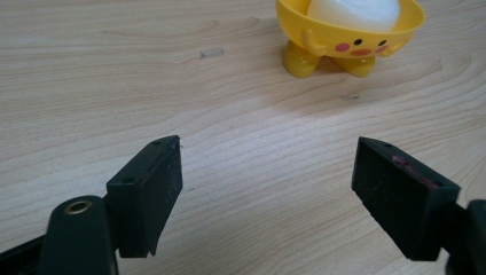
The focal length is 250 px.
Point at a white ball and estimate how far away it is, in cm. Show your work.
Pixel: (370, 15)
Edges: (310, 16), (398, 16)
Size in pixels = 398 - 310 = 88 px
Real size ≈ 6.3 cm
Distance from the camera = focal length * real size / size in pixels = 250 * 6.3 / 88 = 17.9 cm
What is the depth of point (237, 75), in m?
0.206
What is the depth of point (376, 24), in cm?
17.6
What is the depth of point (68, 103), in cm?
16.5
